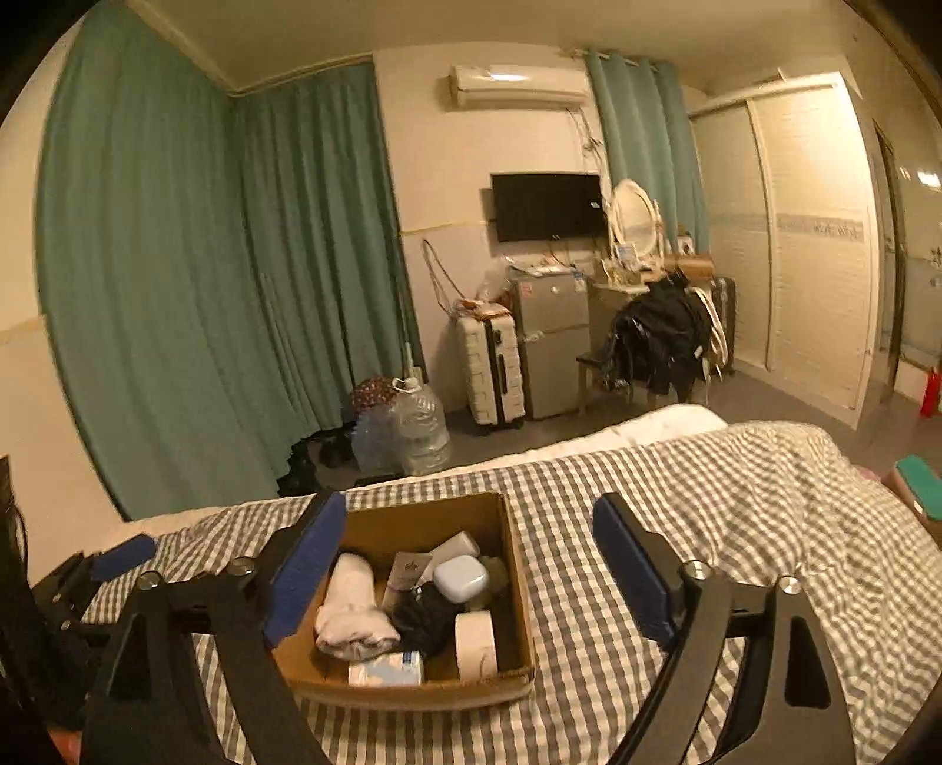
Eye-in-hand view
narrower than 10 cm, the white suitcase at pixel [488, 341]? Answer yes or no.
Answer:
no
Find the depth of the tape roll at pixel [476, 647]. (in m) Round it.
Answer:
About 0.23 m.
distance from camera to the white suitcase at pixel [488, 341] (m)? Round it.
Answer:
Close to 1.77 m.
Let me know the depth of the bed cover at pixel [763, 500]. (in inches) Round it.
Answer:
The depth is 14 in.
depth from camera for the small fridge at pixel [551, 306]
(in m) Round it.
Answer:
The depth is 1.82 m.
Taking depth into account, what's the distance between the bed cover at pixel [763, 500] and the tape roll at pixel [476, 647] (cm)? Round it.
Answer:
Estimated: 40 cm.
